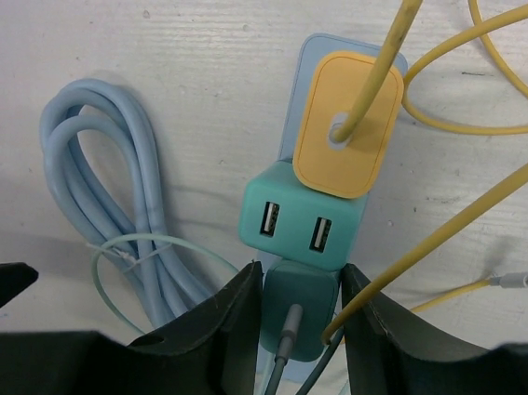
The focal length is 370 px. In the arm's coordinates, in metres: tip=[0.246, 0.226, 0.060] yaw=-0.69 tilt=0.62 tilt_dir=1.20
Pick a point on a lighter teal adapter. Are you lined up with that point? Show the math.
Lighter teal adapter: at (300, 223)
Where the gripper would land, going straight down: (302, 272)
Error right in the image ≈ 0.005 m
Error up in the image ≈ 0.027 m
Image right, in the arm's axes = (cos(yaw), sin(yaw)) = (cos(-0.69), sin(-0.69)) = (0.771, -0.637)
Image up, in the arm's axes = (-sin(yaw), cos(yaw)) = (0.637, 0.771)
Move = error right * image right + error up * image up = 0.005 * (0.771, -0.637) + 0.027 * (0.637, 0.771) = (0.021, 0.018) m
New position = tip + move = (0.246, 0.226) + (0.021, 0.018) = (0.267, 0.244) m
Distance to move = sqrt(0.021^2 + 0.018^2) = 0.028 m
Lined up (within 0.02 m)? 0.028 >= 0.02, so no
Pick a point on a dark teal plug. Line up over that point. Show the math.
Dark teal plug: at (300, 290)
Where the gripper would land, going straight down: (302, 272)
Error right in the image ≈ 0.004 m
Error up in the image ≈ 0.002 m
Image right, in the arm's axes = (cos(yaw), sin(yaw)) = (cos(-0.69), sin(-0.69)) = (0.771, -0.637)
Image up, in the arm's axes = (-sin(yaw), cos(yaw)) = (0.637, 0.771)
Move = error right * image right + error up * image up = 0.004 * (0.771, -0.637) + 0.002 * (0.637, 0.771) = (0.004, -0.001) m
New position = tip + move = (0.246, 0.226) + (0.004, -0.001) = (0.250, 0.225) m
Distance to move = sqrt(0.004^2 + (-0.001)^2) = 0.004 m
Lined up to begin with (within 0.02 m)? 0.004 < 0.02, so yes
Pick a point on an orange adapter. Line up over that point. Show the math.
Orange adapter: at (340, 170)
Where the gripper would land, going straight down: (302, 272)
Error right in the image ≈ 0.018 m
Error up in the image ≈ 0.044 m
Image right, in the arm's axes = (cos(yaw), sin(yaw)) = (cos(-0.69), sin(-0.69)) = (0.771, -0.637)
Image up, in the arm's axes = (-sin(yaw), cos(yaw)) = (0.637, 0.771)
Move = error right * image right + error up * image up = 0.018 * (0.771, -0.637) + 0.044 * (0.637, 0.771) = (0.042, 0.022) m
New position = tip + move = (0.246, 0.226) + (0.042, 0.022) = (0.288, 0.248) m
Distance to move = sqrt(0.042^2 + 0.022^2) = 0.047 m
Lined up to begin with (within 0.02 m)? 0.047 >= 0.02, so no
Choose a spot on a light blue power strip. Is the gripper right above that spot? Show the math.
Light blue power strip: at (307, 50)
Where the gripper would land, going straight down: (302, 272)
Error right in the image ≈ -0.004 m
Error up in the image ≈ 0.088 m
Image right, in the arm's axes = (cos(yaw), sin(yaw)) = (cos(-0.69), sin(-0.69)) = (0.771, -0.637)
Image up, in the arm's axes = (-sin(yaw), cos(yaw)) = (0.637, 0.771)
Move = error right * image right + error up * image up = -0.004 * (0.771, -0.637) + 0.088 * (0.637, 0.771) = (0.053, 0.070) m
New position = tip + move = (0.246, 0.226) + (0.053, 0.070) = (0.299, 0.296) m
Distance to move = sqrt(0.053^2 + 0.070^2) = 0.088 m
Lined up (within 0.02 m)? 0.088 >= 0.02, so no
